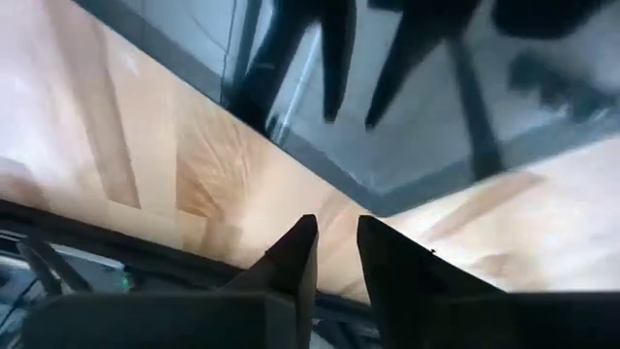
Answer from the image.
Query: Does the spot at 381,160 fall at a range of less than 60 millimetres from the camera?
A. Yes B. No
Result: B.
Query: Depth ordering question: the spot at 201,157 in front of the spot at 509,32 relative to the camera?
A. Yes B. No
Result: B.
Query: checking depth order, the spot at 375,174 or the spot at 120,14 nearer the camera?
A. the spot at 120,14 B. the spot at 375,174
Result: A.
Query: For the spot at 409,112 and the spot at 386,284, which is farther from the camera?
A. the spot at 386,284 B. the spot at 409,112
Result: B.
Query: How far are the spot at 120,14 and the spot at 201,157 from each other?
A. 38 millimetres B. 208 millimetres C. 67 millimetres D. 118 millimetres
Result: C.
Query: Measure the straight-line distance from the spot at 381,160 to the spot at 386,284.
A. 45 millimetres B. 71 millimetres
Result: B.
